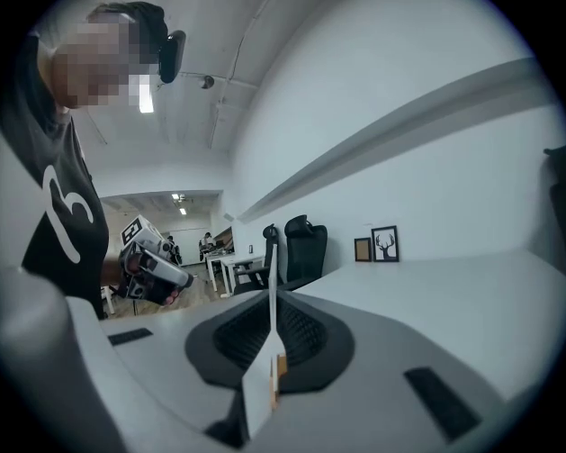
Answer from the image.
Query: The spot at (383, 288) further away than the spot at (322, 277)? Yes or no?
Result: no
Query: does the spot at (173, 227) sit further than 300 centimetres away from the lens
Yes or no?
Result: yes
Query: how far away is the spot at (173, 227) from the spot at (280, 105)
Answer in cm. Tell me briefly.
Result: Looks like 483.2 centimetres.
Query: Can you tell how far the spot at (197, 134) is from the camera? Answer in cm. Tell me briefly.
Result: Roughly 208.3 centimetres.
